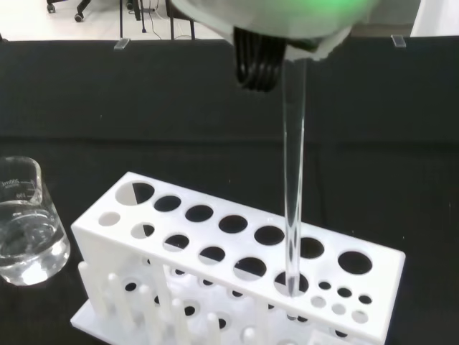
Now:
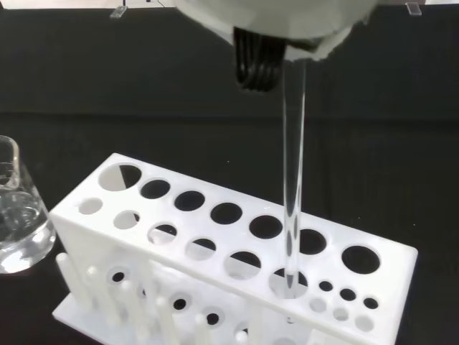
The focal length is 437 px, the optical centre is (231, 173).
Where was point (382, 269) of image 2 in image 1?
[374, 270]
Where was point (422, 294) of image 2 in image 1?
[412, 299]
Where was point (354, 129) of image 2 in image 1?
[346, 151]
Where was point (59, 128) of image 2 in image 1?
[69, 151]
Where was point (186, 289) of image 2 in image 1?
[194, 297]
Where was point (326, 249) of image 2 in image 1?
[324, 253]
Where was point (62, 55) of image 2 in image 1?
[70, 84]
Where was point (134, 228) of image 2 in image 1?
[150, 238]
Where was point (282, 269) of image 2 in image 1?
[284, 274]
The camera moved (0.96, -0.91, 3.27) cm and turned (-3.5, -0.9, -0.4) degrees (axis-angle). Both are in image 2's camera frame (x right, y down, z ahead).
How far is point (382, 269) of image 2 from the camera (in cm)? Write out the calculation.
Same point in image 1: (374, 270)
Lens distortion: small
Corrected for the turn = (374, 270) rotated by (3.5, 0.9, 0.4) degrees = (379, 244)
Parallax in y = 244 - 269 = -25 px
Pixels from centre = 244 - 173 = 71 px
Depth = (focal length · move down - pixels from centre · move ahead) / parallax = (437 · (-0.91) - 71 · 3.27) / (-25) = (-397.67 - 232.17) / (-25) = -629.84 / (-25) = 25.2 cm
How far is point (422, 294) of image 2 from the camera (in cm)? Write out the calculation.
Same point in image 1: (412, 299)
Lens distortion: small
Corrected for the turn = (412, 299) rotated by (3.5, 0.9, 0.4) degrees = (416, 273)
Parallax in y = 273 - 294 = -21 px
Pixels from centre = 273 - 173 = 100 px
Depth = (focal length · move down - pixels from centre · move ahead) / parallax = (437 · (-0.91) - 100 · 3.27) / (-21) = (-397.67 - 327) / (-21) = -724.67 / (-21) = 34.5 cm
